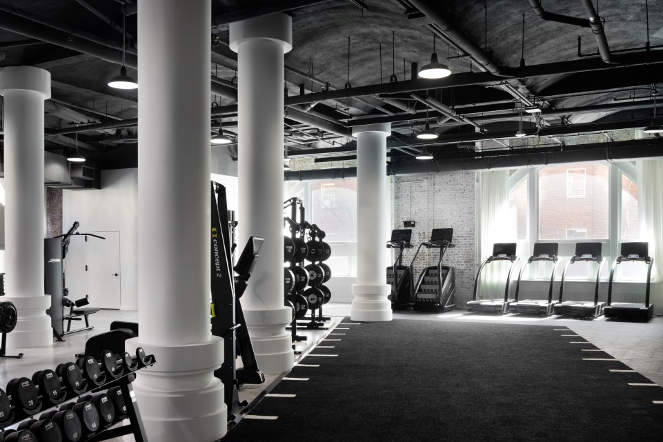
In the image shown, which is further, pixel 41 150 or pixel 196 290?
pixel 41 150

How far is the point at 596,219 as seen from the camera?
42.0 feet

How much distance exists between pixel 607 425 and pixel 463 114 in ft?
22.1

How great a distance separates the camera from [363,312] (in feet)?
35.2

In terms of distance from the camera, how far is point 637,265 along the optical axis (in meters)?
12.3

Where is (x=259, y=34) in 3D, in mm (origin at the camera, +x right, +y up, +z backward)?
(-746, 1945, -6185)

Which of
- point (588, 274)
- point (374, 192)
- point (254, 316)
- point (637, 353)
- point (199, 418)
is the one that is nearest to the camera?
point (199, 418)

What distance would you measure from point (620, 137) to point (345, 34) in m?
7.86

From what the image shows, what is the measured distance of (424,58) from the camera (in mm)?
8314

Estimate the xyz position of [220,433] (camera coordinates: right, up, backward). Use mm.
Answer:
(-751, -1437, -4005)

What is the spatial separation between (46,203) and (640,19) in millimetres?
12597

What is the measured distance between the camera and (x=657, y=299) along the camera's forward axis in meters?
12.0

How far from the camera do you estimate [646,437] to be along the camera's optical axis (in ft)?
13.2

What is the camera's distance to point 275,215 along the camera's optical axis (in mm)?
6346

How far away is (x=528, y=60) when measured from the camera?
8357 millimetres

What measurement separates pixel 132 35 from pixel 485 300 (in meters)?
9.08

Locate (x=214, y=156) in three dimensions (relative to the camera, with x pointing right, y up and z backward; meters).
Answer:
(-2.72, 1.50, -13.77)

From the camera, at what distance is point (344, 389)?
5448mm

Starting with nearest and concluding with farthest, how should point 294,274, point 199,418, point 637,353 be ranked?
point 199,418 < point 637,353 < point 294,274

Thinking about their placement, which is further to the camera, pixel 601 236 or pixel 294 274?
pixel 601 236

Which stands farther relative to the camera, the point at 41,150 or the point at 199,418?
the point at 41,150

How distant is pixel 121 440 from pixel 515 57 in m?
6.81

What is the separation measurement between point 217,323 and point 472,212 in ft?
32.5
